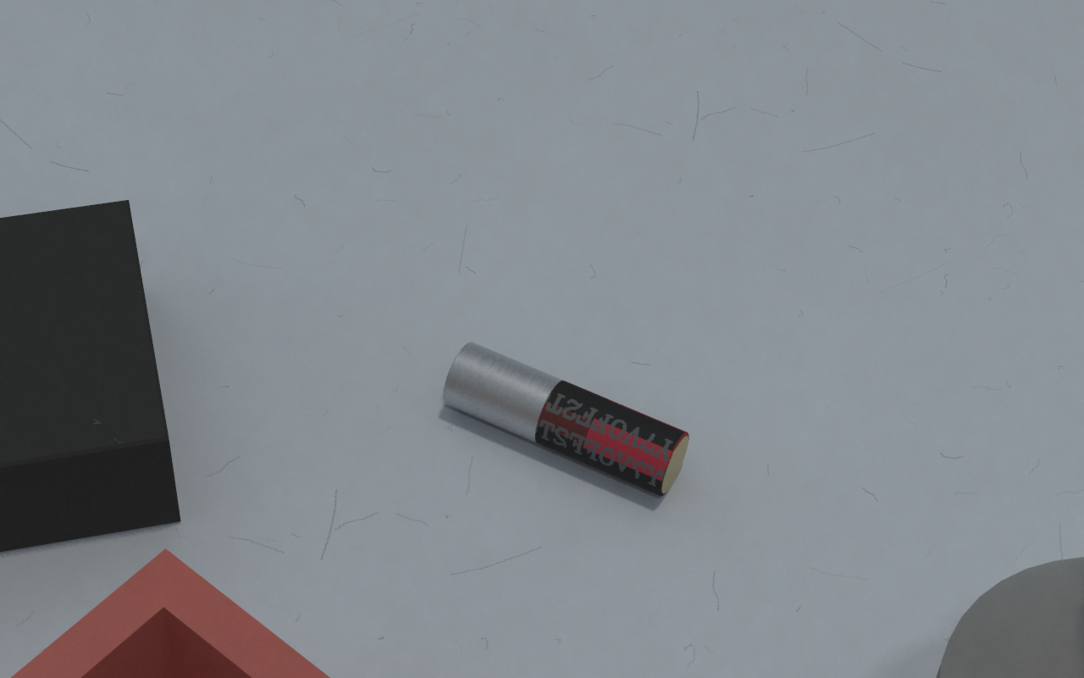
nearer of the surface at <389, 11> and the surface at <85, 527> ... surface at <85, 527>
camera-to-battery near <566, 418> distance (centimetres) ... 56
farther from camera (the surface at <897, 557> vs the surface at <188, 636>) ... surface at <897, 557>
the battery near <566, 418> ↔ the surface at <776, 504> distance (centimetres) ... 6
